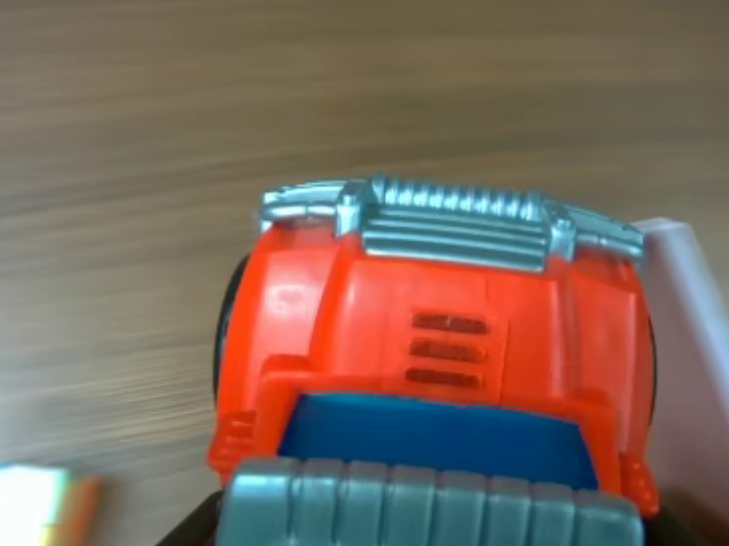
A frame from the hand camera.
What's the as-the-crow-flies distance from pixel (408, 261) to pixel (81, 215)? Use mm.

Just about 357 mm.

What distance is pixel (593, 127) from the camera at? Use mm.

Around 449 mm.

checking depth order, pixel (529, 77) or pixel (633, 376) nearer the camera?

I'd say pixel (633, 376).

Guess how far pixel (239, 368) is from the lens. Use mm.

That's 80 mm.

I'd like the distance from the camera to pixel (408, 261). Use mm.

Close to 78 mm.

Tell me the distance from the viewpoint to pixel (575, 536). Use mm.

Looks like 60 mm.

